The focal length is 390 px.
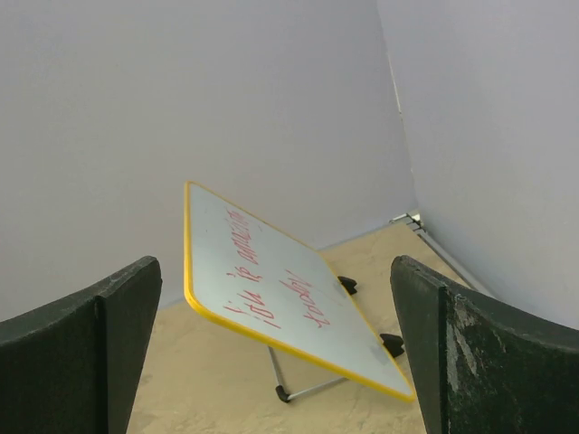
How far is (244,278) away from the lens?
0.40 meters

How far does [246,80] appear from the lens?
66.1 cm

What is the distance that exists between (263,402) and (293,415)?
1.89 inches

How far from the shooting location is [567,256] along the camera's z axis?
394mm

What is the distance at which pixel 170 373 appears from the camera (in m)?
0.60

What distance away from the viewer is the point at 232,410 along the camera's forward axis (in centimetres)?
50.2

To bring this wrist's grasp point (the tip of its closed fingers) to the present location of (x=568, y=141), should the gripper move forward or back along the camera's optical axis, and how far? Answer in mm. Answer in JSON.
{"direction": "forward", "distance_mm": 193}

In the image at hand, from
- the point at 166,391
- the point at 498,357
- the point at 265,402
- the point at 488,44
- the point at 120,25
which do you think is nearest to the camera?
the point at 498,357

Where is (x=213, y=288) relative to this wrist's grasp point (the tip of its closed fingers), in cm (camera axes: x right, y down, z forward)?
(-6.0, 4.5, 18.9)

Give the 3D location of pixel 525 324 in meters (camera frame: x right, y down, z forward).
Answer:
(0.050, 0.023, 0.084)

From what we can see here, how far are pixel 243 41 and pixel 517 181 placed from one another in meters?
0.46

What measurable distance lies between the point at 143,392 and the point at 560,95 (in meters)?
0.63

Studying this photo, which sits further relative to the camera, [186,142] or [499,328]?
[186,142]

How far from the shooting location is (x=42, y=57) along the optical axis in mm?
608

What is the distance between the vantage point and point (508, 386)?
0.244ft

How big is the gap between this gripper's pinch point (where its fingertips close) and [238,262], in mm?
283

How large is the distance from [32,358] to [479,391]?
0.09 m

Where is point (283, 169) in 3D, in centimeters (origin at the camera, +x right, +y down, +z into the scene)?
(-1.2, -8.8, 73.0)

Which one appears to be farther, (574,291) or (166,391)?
(166,391)

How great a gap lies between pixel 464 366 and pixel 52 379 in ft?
0.30

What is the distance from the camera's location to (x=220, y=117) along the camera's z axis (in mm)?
678

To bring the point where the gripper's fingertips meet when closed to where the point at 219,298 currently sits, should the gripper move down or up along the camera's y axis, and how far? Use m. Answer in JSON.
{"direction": "down", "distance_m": 0.051}

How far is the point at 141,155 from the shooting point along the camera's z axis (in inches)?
26.96

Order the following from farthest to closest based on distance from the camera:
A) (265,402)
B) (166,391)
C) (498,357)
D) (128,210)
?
(128,210)
(166,391)
(265,402)
(498,357)

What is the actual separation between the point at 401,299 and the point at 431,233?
0.67 metres

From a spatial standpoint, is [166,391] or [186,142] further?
[186,142]

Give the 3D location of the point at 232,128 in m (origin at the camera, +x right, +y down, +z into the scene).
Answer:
(-0.100, -0.154, 0.688)
